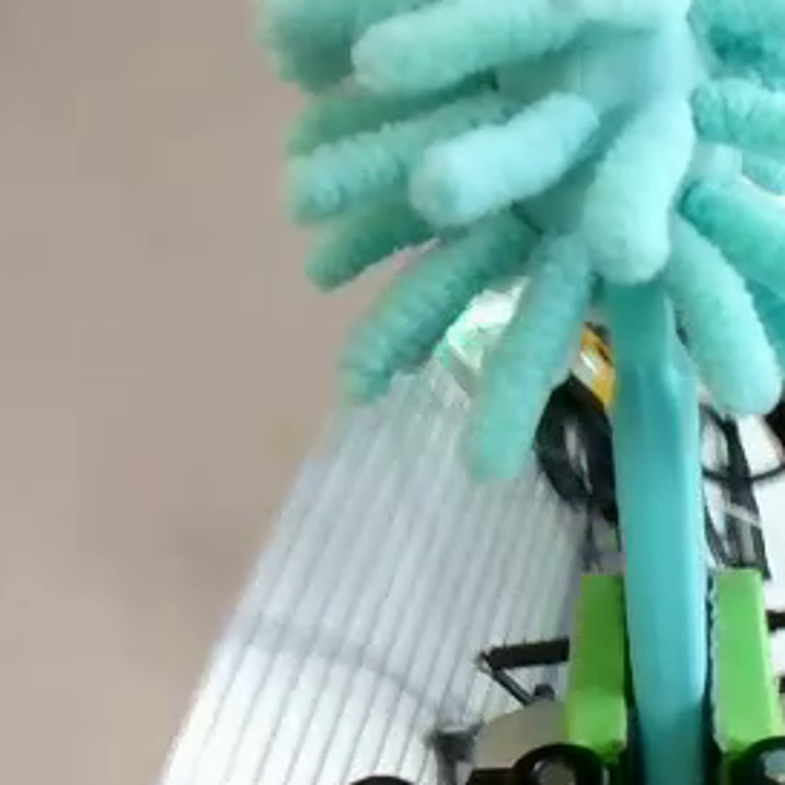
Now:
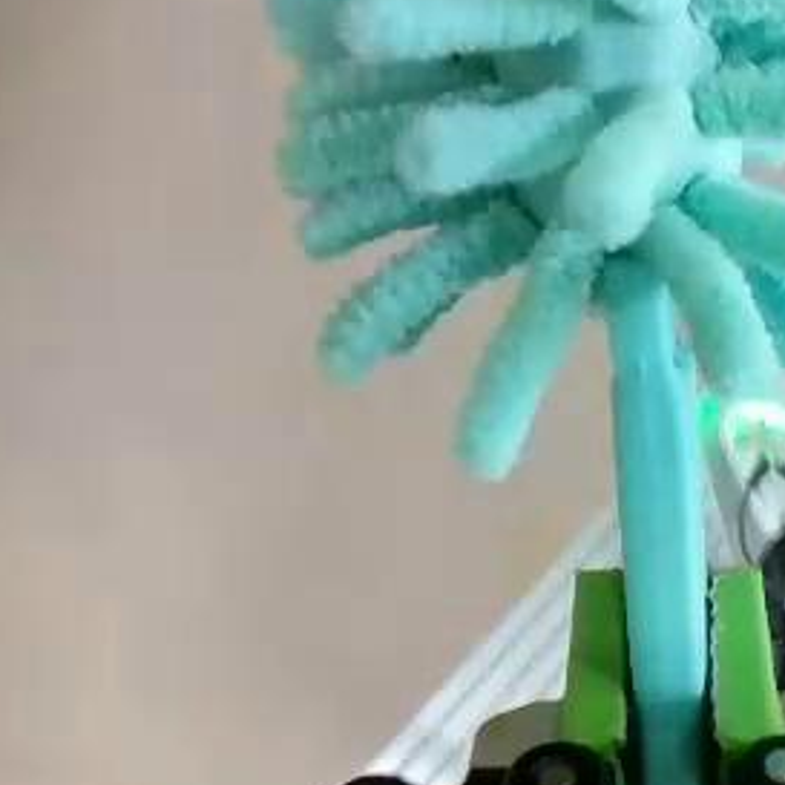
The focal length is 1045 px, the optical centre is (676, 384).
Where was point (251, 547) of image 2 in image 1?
[105, 469]
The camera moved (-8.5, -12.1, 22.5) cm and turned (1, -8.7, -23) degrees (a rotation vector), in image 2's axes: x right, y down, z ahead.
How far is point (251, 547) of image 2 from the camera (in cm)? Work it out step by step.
In image 1: (105, 469)
Lens distortion: too large to triangulate
Estimated depth ≈ 37.5 cm
